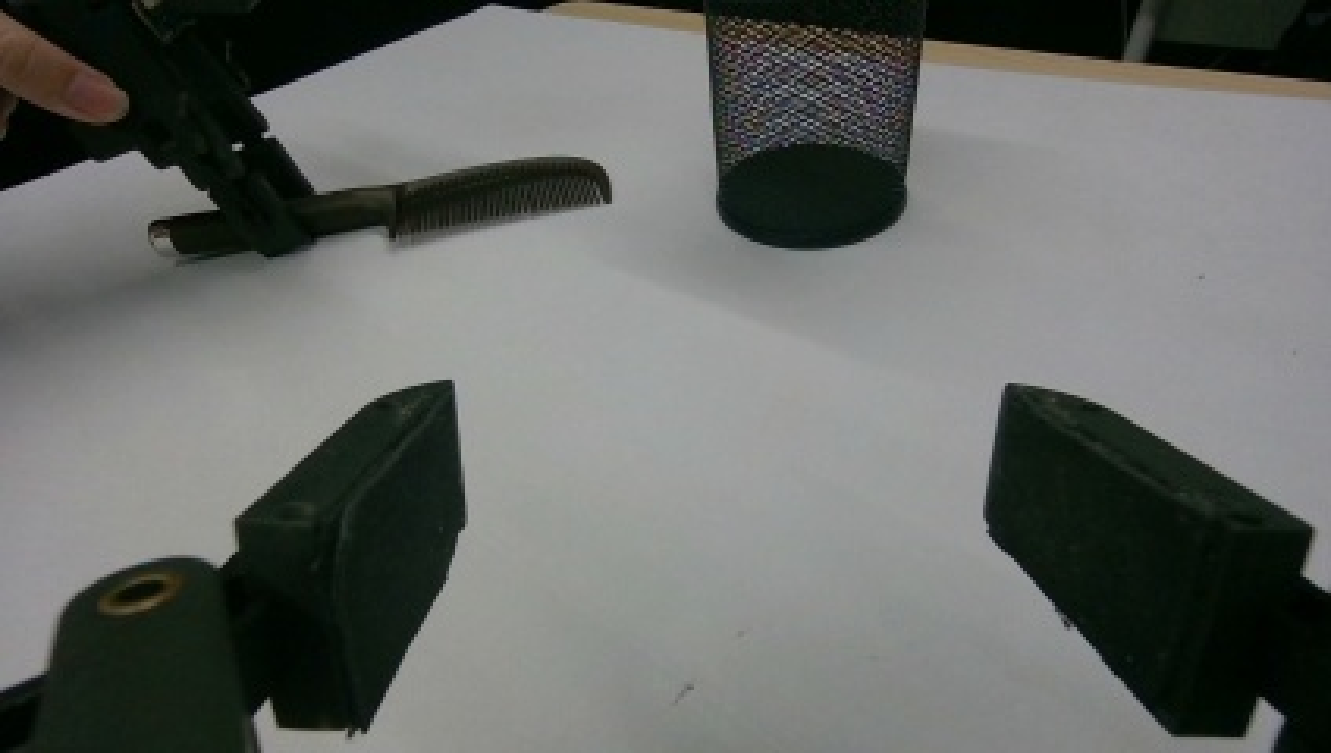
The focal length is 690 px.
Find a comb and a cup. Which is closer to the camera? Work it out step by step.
Comb: at (528, 186), depth ≈ 33.0 cm
Cup: at (814, 58), depth ≈ 22.7 cm
Comparison: 22.7 < 33.0
Closer: cup
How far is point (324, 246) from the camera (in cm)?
32.8
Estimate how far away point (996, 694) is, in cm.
14.8
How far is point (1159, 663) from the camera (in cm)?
6.9
